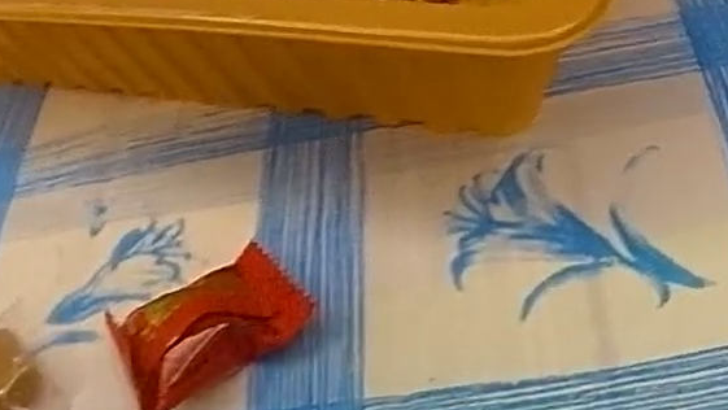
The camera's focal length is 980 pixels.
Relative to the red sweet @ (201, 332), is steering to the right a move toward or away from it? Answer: away from
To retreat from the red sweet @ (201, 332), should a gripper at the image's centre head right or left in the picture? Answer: right
